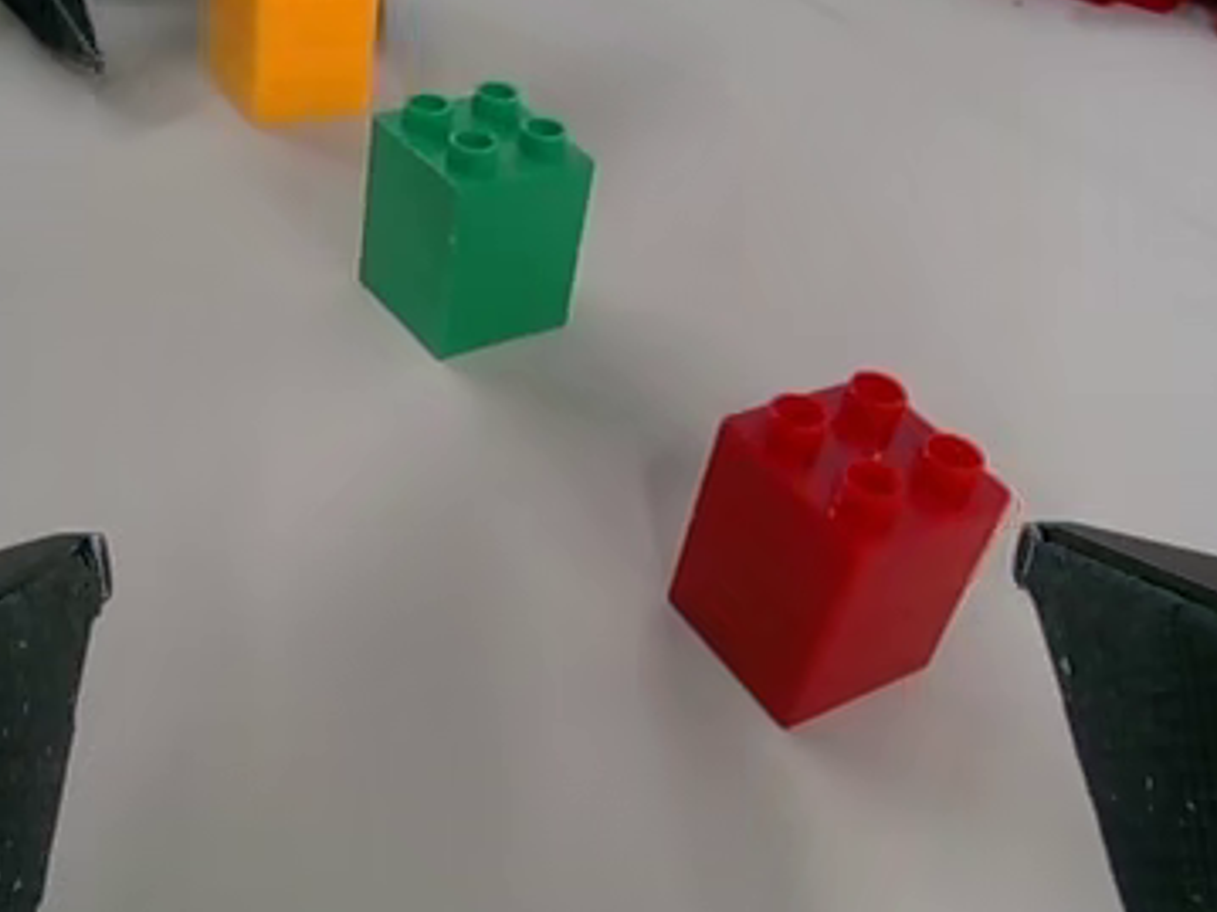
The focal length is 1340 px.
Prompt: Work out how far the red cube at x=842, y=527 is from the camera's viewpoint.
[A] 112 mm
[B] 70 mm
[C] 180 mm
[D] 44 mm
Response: [C] 180 mm

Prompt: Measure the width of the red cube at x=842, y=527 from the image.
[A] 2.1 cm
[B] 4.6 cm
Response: [B] 4.6 cm

